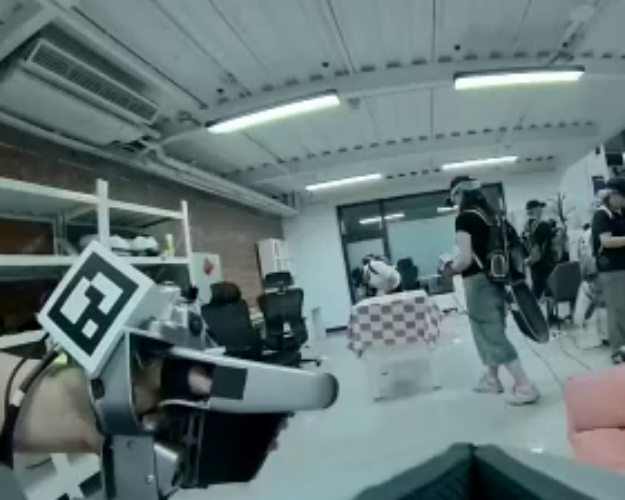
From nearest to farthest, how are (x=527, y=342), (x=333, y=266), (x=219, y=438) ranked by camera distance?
1. (x=219, y=438)
2. (x=527, y=342)
3. (x=333, y=266)

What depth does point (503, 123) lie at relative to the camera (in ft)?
13.721

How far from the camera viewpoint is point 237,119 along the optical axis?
3.221 meters

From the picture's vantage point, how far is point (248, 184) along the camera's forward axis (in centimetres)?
577.1

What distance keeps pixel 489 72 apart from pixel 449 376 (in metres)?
2.734

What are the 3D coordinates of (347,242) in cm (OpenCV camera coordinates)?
(54.3, -12.9, 561.5)

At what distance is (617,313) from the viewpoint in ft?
6.030

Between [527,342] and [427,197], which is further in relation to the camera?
[427,197]

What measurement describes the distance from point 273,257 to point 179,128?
282.0 centimetres

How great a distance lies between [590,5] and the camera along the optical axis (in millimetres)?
1533

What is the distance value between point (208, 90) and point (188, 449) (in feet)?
12.034

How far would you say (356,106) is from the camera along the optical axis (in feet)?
12.647

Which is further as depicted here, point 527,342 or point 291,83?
point 291,83

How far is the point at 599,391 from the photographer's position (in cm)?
65.4

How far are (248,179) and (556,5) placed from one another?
4787 mm

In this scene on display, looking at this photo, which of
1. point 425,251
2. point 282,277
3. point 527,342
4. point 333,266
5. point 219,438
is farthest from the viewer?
point 333,266

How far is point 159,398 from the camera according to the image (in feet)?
0.752

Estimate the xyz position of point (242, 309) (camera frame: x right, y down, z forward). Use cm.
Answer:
(-68.4, 55.1, 343.4)

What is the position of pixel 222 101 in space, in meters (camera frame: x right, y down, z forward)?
(-0.987, -1.489, 3.619)

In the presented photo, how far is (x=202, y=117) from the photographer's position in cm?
374.4

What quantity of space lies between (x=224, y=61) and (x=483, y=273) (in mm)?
2731

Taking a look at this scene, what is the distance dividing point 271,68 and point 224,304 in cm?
215.5

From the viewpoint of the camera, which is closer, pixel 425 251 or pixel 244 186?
pixel 425 251
